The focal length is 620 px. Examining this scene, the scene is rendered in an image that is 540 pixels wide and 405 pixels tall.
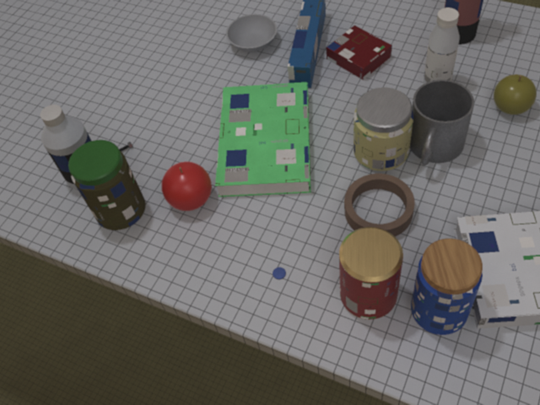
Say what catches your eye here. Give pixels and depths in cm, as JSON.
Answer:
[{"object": "can", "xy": [369, 272], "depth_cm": 70.1}, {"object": "mug", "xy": [441, 108], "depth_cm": 93.5}, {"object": "book", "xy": [264, 141], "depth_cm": 93.8}]

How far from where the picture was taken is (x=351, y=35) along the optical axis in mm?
1056

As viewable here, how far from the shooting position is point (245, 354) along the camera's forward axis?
5.307ft

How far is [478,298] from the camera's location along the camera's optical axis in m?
0.754

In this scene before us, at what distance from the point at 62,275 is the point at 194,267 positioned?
3.580 feet

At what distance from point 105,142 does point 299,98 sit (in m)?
0.317

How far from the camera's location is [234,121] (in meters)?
0.967

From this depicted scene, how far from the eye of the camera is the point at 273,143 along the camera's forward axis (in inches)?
36.77

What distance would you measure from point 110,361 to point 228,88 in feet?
3.111

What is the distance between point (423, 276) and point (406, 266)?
12.9cm

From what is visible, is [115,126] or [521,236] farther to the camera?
[115,126]

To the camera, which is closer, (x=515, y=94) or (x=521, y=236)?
(x=521, y=236)

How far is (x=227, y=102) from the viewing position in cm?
99.3

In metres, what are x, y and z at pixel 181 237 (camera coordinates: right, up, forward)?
(-0.126, -0.050, 0.887)

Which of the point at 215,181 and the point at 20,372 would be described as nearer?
the point at 215,181

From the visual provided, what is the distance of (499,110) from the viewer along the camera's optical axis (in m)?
0.963

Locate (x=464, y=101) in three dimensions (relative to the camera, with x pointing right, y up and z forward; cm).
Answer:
(28.2, 14.6, 89.3)

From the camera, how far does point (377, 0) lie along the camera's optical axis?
1.145 meters
